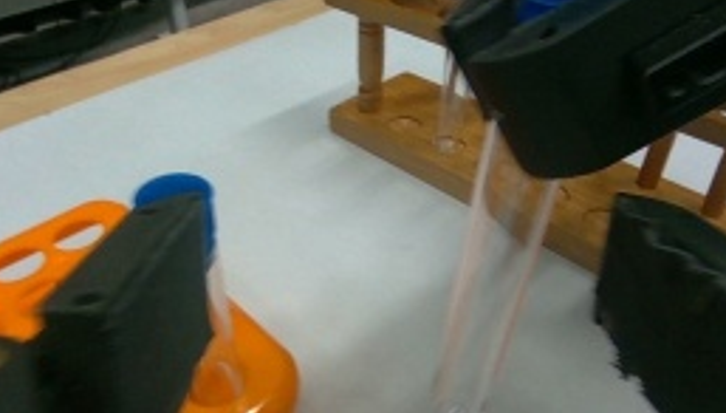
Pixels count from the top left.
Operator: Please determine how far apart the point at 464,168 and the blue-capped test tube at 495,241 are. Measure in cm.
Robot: 20.4
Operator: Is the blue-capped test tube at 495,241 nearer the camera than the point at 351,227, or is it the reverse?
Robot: blue-capped test tube at 495,241
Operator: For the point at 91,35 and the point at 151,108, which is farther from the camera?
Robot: point at 91,35
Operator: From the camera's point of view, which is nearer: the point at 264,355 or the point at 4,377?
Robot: point at 4,377
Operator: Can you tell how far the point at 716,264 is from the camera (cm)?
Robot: 7.4
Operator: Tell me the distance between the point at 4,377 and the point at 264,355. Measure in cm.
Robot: 11.8
